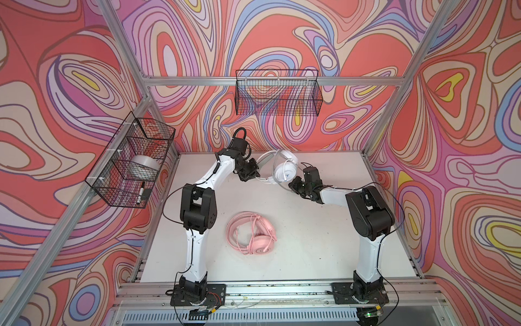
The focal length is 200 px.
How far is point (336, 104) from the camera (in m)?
1.052
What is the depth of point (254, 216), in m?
0.894
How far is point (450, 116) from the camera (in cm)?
71.2
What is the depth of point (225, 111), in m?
1.070
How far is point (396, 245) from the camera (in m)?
0.880
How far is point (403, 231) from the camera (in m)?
0.962
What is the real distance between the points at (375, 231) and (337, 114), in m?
0.739
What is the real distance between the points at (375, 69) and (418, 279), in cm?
93.1
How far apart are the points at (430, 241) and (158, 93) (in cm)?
137.7
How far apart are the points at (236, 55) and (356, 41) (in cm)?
51.3
